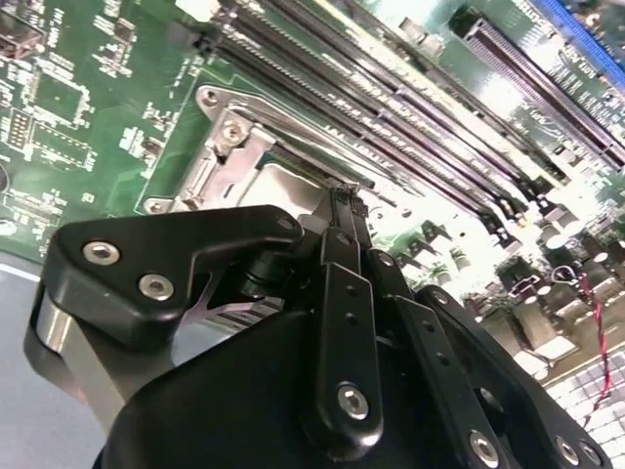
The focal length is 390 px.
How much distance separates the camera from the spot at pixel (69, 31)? 12.3 cm
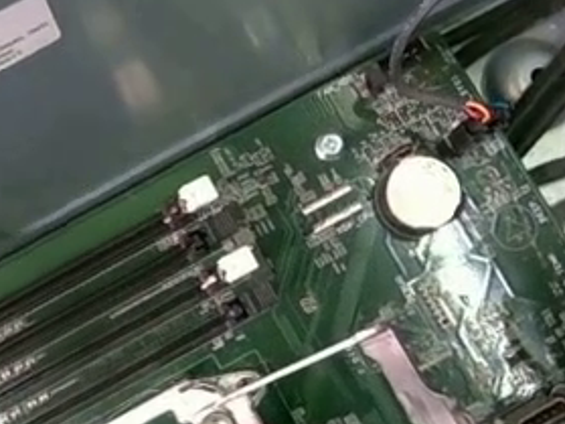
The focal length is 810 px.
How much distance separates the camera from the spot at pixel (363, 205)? 22.6 cm
